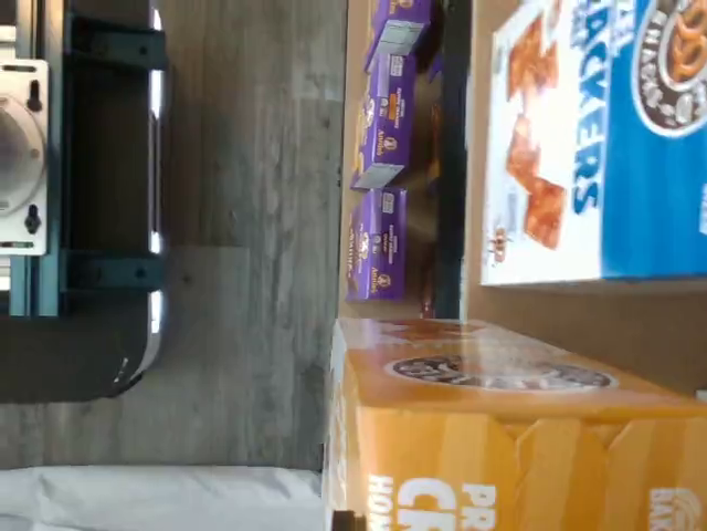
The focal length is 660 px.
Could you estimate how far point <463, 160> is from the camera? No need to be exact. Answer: Roughly 40 centimetres
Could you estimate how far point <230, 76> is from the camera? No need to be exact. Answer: Roughly 109 centimetres
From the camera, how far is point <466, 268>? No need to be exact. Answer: Roughly 37 centimetres
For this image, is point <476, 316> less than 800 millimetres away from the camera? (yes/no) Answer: Yes
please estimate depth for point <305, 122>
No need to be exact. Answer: Roughly 111 centimetres
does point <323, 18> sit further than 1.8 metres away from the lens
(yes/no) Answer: No
